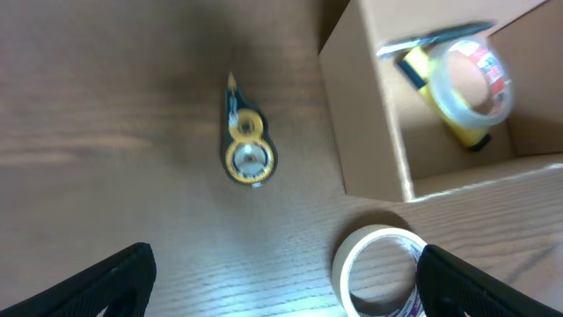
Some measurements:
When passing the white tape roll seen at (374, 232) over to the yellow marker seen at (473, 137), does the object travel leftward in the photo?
no
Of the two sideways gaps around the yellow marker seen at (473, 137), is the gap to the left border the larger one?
yes
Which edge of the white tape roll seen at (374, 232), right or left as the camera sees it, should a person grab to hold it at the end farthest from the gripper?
right
